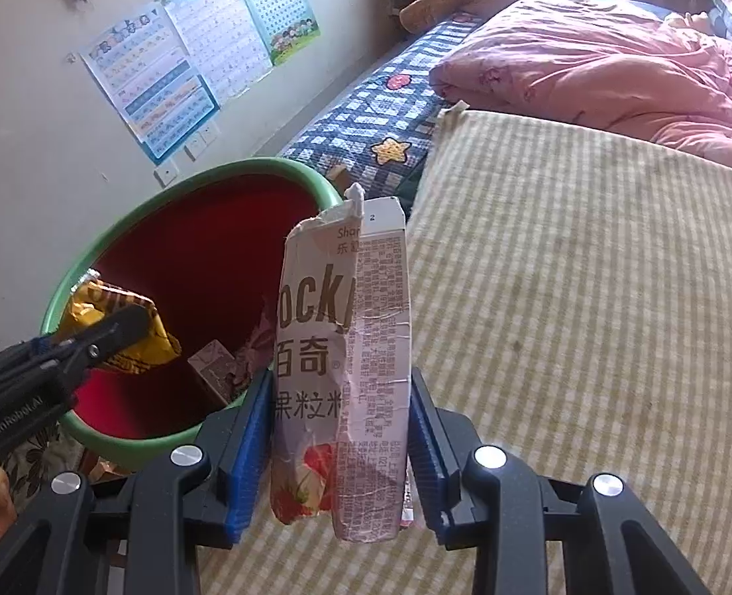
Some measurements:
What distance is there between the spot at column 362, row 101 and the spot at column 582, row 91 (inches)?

23.9

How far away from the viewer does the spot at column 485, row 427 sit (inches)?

7.7

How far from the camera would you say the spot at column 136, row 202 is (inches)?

54.6

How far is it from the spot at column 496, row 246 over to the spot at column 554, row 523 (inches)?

8.3

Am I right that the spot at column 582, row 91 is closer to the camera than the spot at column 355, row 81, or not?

yes

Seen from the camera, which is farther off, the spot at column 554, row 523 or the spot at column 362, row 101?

spot at column 362, row 101

